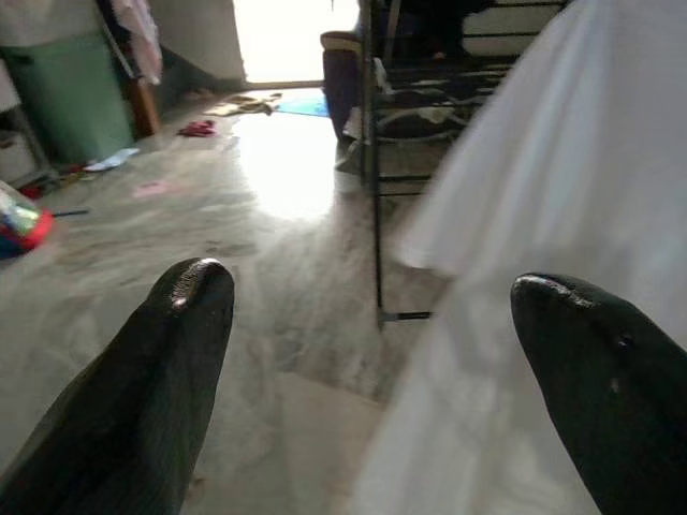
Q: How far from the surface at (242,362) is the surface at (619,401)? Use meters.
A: 1.013 meters
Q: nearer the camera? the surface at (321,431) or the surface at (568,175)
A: the surface at (568,175)
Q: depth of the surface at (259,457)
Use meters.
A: 0.841 meters
